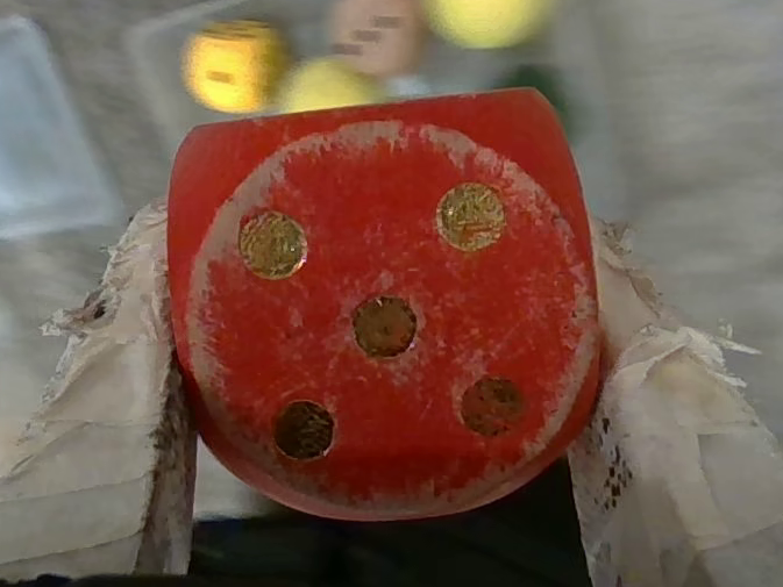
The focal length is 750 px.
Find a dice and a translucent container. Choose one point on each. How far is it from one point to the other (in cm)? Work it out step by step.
Dice: pixel (237, 50), depth ≈ 50.8 cm
Translucent container: pixel (289, 1), depth ≈ 51.4 cm
Offset in the image plane ≈ 5.0 cm
Depth offset = 51.4 − 50.8 = 0.6 cm
Straight-line distance = √(offset in the image plane² + depth offset²) = √(5.0² + 0.6²) = 5.0 cm
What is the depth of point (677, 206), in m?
0.47
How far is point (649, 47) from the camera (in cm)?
43.5
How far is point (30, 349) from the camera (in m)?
0.80
